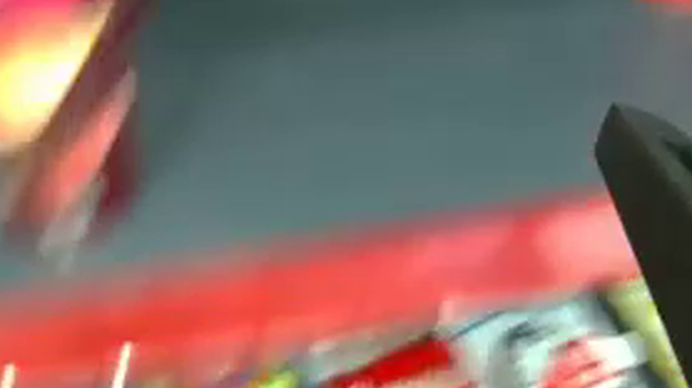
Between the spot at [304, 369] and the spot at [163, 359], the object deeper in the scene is the spot at [304, 369].
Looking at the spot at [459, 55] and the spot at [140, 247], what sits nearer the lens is the spot at [140, 247].
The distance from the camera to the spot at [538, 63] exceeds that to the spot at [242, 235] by 9.7 cm.
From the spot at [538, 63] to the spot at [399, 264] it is 15.0 cm.
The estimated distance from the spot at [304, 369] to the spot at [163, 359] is 41.3 cm.
